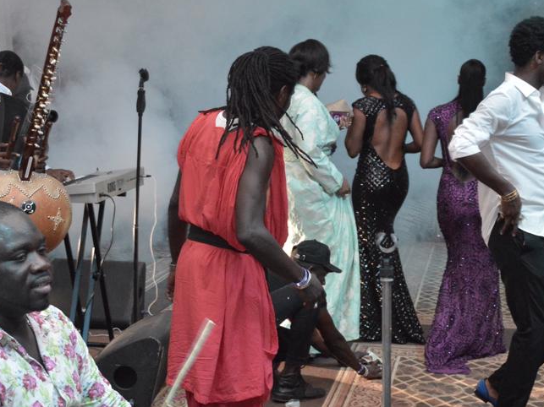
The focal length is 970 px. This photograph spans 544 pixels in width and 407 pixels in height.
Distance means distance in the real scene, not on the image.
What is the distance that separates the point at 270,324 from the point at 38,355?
4.03ft

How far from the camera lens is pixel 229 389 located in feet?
11.2

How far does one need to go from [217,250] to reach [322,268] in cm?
154

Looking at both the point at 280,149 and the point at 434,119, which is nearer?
the point at 280,149

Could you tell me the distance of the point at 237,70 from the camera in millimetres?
3532

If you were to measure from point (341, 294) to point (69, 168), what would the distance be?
3887mm

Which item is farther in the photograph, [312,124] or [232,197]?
[312,124]

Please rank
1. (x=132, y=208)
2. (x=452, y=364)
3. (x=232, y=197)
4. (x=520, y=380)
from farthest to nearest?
(x=132, y=208)
(x=452, y=364)
(x=520, y=380)
(x=232, y=197)

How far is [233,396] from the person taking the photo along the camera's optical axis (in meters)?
3.42

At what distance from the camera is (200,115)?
370 cm

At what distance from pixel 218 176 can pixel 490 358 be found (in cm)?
320

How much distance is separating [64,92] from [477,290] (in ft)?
16.1

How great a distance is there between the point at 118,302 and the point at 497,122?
3094mm

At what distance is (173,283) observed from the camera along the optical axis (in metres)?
3.80

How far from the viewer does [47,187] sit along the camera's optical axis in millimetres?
4233

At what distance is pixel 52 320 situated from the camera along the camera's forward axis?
8.42ft

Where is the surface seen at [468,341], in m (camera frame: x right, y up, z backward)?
(1.19, -0.84, -5.87)

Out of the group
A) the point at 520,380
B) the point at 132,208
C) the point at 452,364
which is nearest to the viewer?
the point at 520,380

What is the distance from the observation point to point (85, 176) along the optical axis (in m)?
5.42

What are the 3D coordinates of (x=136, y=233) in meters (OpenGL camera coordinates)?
(-0.81, -0.18, -5.79)

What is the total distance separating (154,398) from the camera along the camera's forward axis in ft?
16.1

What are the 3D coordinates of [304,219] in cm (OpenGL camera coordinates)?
(20, -10, -600)
